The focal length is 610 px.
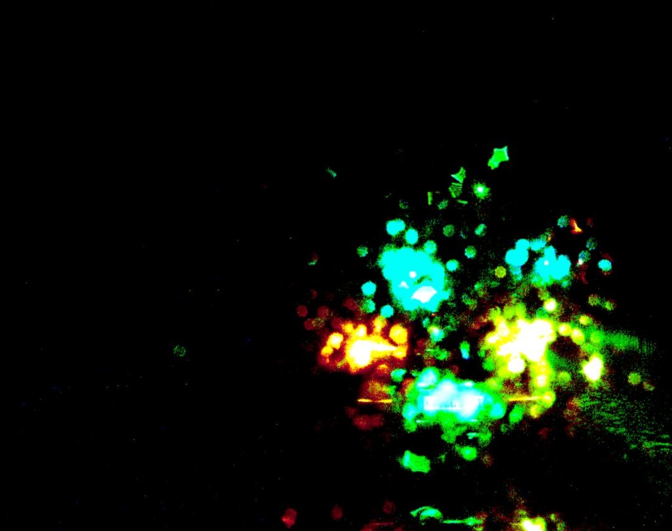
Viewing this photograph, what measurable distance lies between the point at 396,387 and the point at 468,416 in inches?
24.5

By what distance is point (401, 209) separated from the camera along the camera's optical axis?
5051 cm

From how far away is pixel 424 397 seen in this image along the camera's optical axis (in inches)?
189

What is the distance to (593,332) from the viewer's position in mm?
13288

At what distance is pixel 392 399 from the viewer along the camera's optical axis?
490 cm

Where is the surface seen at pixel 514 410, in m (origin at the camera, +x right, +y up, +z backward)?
(1.43, -1.15, -4.70)

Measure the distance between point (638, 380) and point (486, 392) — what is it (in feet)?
15.2

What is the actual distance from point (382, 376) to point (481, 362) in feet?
2.66

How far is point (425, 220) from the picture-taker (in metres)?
49.7

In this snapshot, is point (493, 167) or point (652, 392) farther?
point (493, 167)

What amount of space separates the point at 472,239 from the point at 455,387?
44563 millimetres

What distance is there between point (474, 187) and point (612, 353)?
3838cm

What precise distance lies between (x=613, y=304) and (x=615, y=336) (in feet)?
3.09

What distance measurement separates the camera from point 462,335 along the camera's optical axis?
4824mm

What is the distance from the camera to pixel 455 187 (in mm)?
49005

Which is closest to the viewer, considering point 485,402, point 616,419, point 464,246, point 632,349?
point 485,402

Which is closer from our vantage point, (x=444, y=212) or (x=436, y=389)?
(x=436, y=389)

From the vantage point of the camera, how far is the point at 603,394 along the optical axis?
7355 mm

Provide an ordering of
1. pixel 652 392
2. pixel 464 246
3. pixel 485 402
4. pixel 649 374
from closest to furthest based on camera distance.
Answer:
pixel 485 402 < pixel 652 392 < pixel 649 374 < pixel 464 246

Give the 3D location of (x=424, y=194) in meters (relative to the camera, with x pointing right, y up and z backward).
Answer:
(7.35, 5.83, -49.80)

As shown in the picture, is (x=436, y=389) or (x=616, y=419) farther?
(x=616, y=419)

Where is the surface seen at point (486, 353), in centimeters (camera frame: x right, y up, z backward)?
(122, -70, -482)

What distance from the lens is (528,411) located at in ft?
15.5
